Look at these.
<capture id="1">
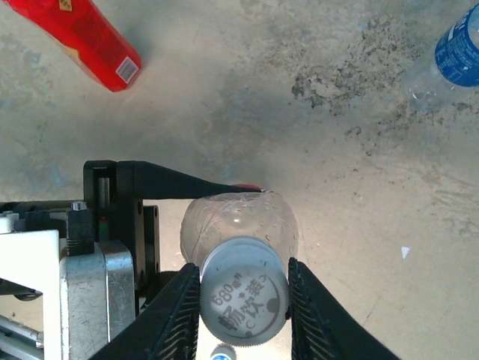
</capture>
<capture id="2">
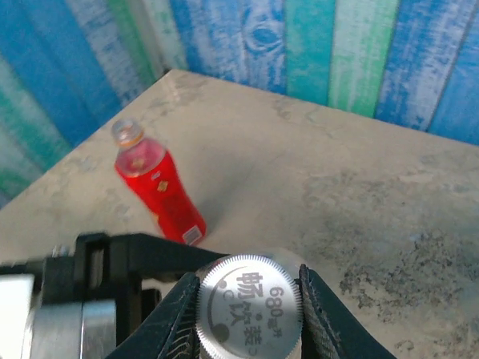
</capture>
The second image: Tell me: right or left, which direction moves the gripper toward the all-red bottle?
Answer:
left
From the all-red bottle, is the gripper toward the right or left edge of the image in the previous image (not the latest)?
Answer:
right
